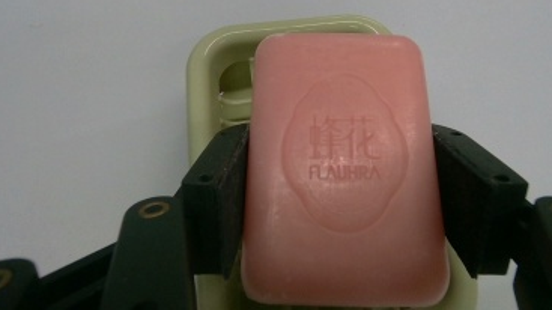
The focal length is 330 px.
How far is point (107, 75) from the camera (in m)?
0.153
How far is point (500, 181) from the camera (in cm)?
6.5
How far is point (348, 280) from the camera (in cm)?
6.9
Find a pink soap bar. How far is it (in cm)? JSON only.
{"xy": [343, 238], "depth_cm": 7.1}
